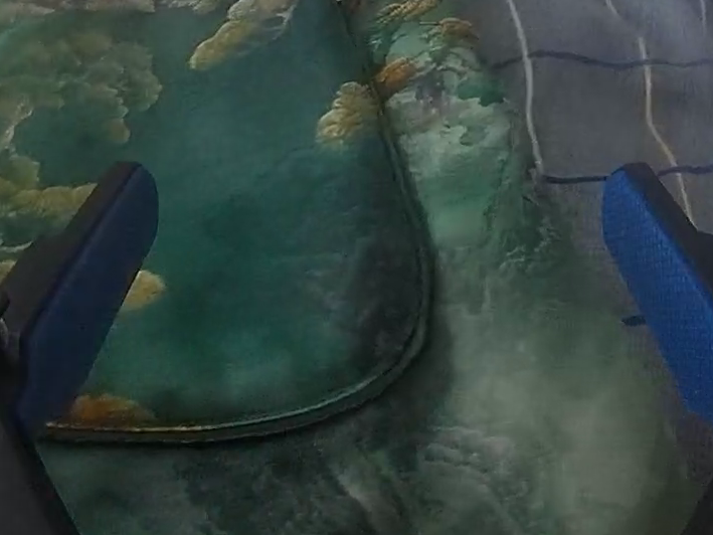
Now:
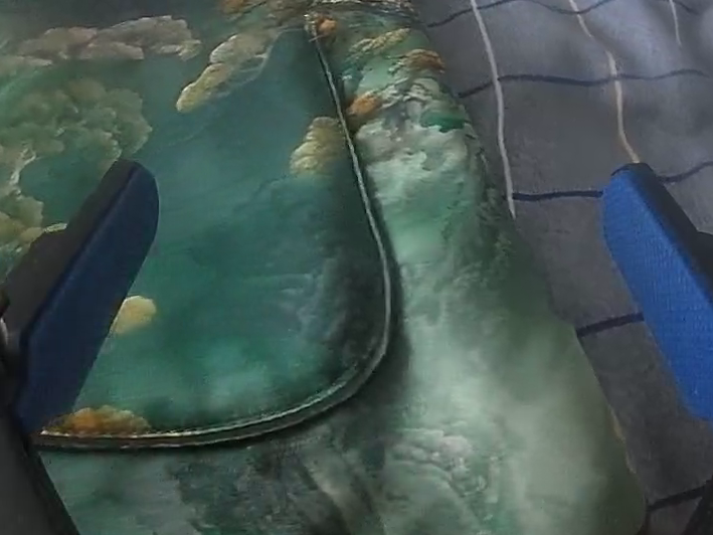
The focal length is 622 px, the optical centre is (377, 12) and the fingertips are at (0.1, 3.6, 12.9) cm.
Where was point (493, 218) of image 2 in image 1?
[537, 200]
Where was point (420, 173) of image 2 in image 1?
[459, 148]
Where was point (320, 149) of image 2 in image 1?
[348, 117]
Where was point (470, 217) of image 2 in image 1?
[514, 198]
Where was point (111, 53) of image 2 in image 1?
[119, 4]
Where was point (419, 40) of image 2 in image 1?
[451, 8]
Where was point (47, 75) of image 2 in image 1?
[49, 24]
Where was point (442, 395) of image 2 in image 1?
[483, 390]
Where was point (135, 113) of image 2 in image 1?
[144, 69]
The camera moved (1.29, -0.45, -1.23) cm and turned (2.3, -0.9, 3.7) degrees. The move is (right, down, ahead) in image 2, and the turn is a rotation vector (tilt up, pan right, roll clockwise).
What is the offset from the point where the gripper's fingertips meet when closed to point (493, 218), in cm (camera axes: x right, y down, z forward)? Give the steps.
Match in image 1: (537, 200)
Lens distortion: small
With the camera's turn undone = (537, 200) rotated by (-2.3, 0.9, -3.7) degrees = (562, 217)
Disparity in x = 562 - 493 = 69 px
Pixels from centre = 562 - 377 = 185 px
Depth = (focal length * move right - pixels from centre * move ahead) / disparity = (622 * 1.29 - 185 * (-1.23)) / 69 = (802.38 - (-227.55)) / 69 = 1029.93 / 69 = 14.9 cm
Right of the camera: about 2.9 cm
Down from the camera: about 5.2 cm
Offset = (right, down, depth) - fingertips = (2.9, 5.2, 14.9) - (0.1, 3.6, 12.9) = (2.8, 1.6, 2.0) cm
Would closing now pinch that exact spot? no
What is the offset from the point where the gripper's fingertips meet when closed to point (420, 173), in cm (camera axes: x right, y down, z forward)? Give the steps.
Match in image 1: (459, 148)
Lens distortion: small
With the camera's turn undone = (459, 148) rotated by (-2.3, 0.9, -3.7) degrees = (479, 169)
Disparity in x = 479 - 420 = 59 px
Pixels from centre = 479 - 377 = 102 px
Depth = (focal length * move right - pixels from centre * move ahead) / disparity = (622 * 1.29 - 102 * (-1.23)) / 59 = (802.38 - (-125.46)) / 59 = 927.84 / 59 = 15.7 cm
Right of the camera = (x - centre x) * depth / focal length = (420 - 377) * 15.7 / 622 = 1.1 cm
Down from the camera = (y - centre y) * depth / focal length = (173 - 12) * 15.7 / 622 = 4.1 cm
Offset = (right, down, depth) - fingertips = (1.1, 4.1, 15.7) - (0.1, 3.6, 12.9) = (1.0, 0.5, 2.8) cm
Would closing now pinch that exact spot? no
